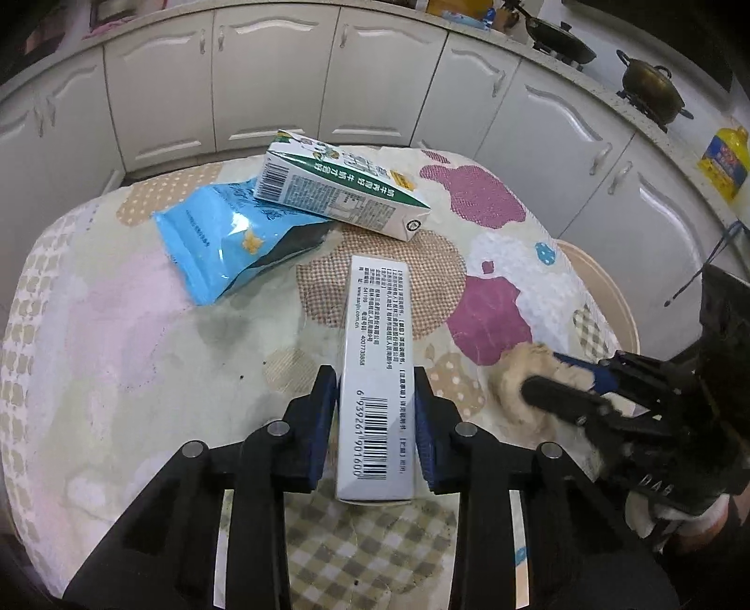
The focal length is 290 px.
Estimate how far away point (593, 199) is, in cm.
53.2
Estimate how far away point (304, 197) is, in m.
0.173
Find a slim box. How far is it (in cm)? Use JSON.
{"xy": [376, 401], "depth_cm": 9.8}
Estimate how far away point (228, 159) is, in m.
1.045
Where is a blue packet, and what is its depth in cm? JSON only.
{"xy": [222, 236], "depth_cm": 13.5}
